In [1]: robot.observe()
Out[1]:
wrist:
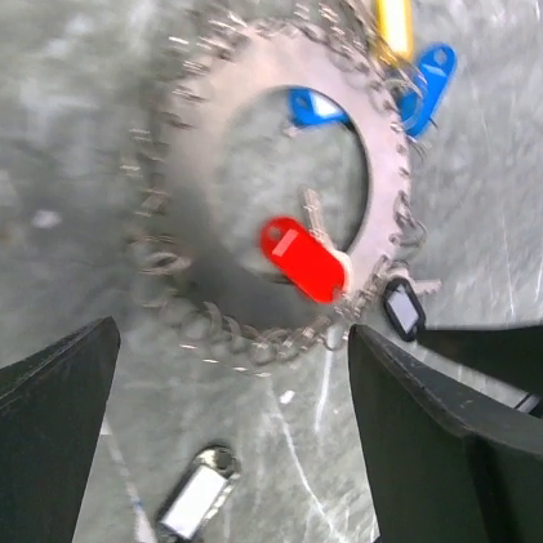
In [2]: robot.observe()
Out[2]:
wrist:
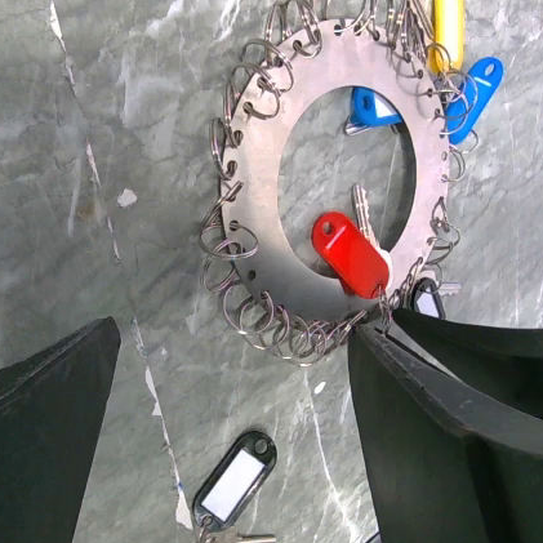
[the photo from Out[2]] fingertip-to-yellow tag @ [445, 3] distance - 206 millimetres.
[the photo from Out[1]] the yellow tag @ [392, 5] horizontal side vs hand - Right.
